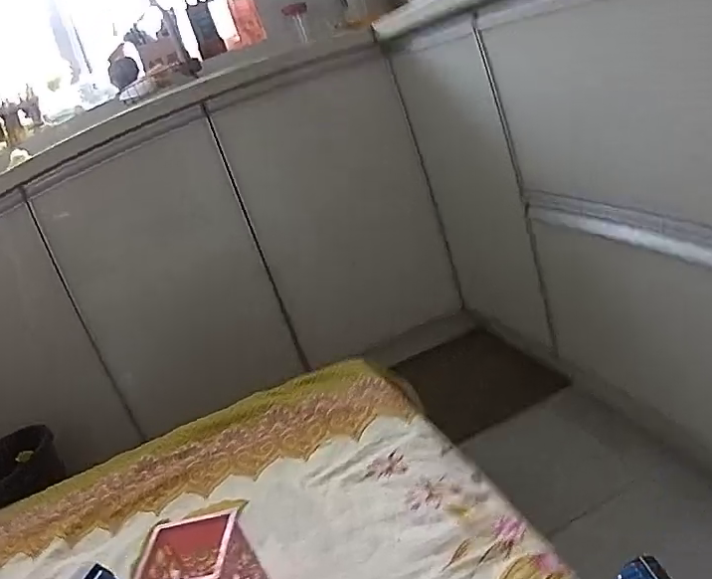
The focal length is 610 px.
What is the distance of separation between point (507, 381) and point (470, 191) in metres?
0.406

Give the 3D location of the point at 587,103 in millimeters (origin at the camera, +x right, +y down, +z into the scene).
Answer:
(302, -257, 755)

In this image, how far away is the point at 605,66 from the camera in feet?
2.256

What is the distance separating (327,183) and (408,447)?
0.800 meters

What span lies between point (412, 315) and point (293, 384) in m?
0.663

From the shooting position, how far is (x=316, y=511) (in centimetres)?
56.5

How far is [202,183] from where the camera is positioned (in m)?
1.221

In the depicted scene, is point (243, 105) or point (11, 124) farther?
point (11, 124)

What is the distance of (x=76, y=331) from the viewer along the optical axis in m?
1.195

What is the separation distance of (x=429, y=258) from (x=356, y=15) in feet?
2.571

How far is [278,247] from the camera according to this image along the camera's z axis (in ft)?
4.271

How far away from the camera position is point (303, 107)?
4.106 ft

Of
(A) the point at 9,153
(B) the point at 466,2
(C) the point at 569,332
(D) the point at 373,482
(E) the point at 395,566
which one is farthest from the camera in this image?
(A) the point at 9,153

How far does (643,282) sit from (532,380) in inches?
19.61

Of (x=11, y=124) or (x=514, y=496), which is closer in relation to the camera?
(x=514, y=496)

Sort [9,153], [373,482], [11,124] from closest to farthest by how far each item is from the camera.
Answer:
[373,482] < [9,153] < [11,124]

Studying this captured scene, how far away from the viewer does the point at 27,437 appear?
1.129 m

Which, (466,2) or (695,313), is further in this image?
(466,2)

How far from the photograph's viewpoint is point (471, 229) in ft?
4.149

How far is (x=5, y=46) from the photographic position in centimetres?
158.3

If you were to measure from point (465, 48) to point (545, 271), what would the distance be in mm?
410

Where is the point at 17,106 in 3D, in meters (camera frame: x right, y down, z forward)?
(-0.989, -0.581, 1.569)

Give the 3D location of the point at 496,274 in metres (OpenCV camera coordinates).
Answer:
(0.285, -0.036, 1.232)
